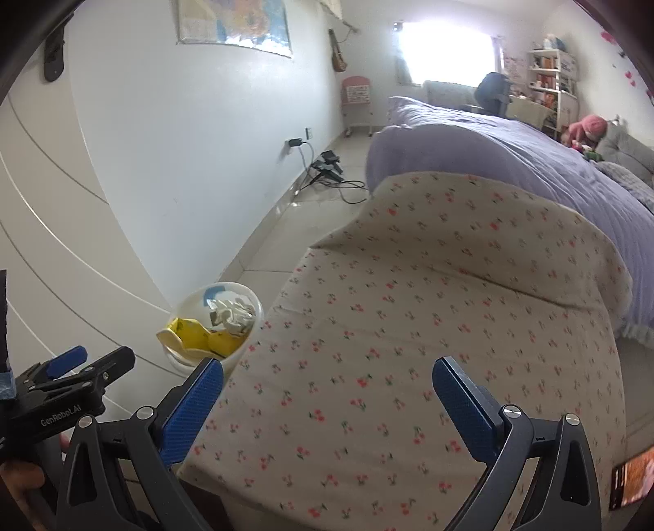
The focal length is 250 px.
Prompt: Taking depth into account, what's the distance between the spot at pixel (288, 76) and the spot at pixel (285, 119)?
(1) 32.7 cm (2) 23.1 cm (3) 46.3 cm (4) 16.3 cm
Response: 1

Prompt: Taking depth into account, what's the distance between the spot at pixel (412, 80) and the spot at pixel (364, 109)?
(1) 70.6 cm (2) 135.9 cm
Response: 1

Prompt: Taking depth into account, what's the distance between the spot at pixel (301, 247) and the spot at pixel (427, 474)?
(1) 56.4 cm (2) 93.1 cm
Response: 2

